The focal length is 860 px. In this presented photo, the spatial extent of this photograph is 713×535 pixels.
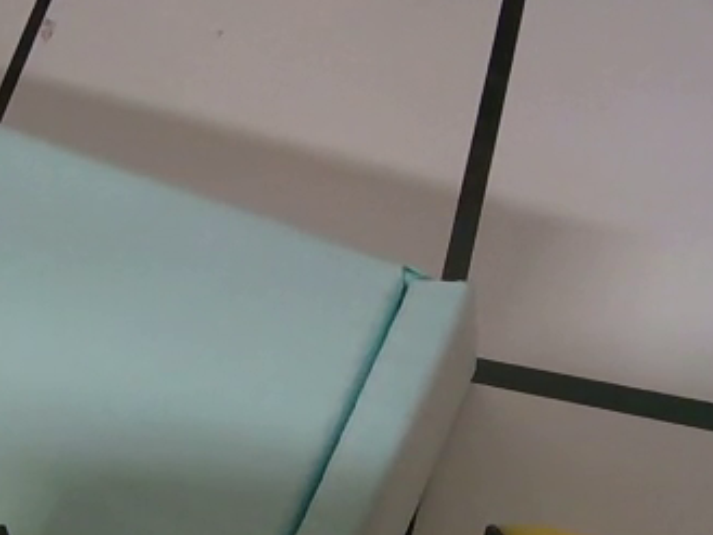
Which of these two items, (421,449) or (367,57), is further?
(367,57)

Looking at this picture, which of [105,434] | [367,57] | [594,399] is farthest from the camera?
[367,57]

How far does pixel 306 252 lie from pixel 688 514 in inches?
2.55

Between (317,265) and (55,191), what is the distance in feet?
0.13

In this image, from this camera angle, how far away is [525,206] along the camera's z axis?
143 mm

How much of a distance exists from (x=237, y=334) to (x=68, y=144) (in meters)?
0.09

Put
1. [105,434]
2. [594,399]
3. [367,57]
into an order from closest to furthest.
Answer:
[105,434], [594,399], [367,57]

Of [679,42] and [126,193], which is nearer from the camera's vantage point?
[126,193]

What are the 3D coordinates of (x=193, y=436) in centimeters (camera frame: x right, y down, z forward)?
(-1.8, 1.9, 9.5)

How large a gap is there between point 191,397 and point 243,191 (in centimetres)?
6.4

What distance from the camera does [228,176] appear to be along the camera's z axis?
0.510 ft

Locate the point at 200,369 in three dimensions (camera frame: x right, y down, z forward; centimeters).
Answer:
(-1.8, 1.2, 9.8)

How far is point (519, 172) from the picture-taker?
0.15m

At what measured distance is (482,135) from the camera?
150 millimetres

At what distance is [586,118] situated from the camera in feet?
0.48

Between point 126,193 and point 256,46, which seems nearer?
point 126,193

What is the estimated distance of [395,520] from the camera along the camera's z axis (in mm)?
108

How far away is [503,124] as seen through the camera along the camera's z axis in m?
0.15

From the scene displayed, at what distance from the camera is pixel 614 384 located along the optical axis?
0.13 meters

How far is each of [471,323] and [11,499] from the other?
0.06 m

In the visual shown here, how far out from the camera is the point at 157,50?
0.17 m

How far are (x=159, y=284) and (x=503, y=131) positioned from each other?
0.235 ft

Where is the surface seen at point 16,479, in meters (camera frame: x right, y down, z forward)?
(-0.040, 0.025, 0.097)
